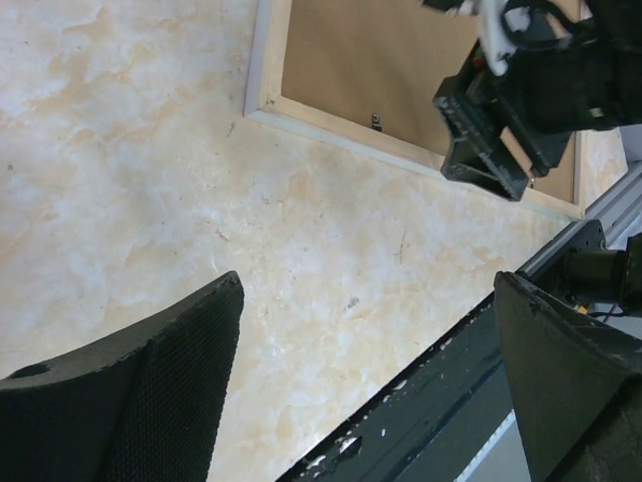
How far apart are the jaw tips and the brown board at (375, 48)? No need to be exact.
Roughly 29 centimetres.
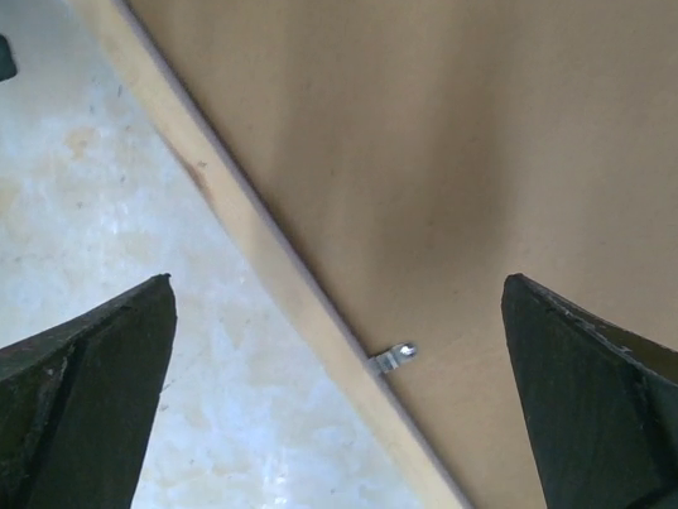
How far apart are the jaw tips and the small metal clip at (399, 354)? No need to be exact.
Roughly 8 centimetres.
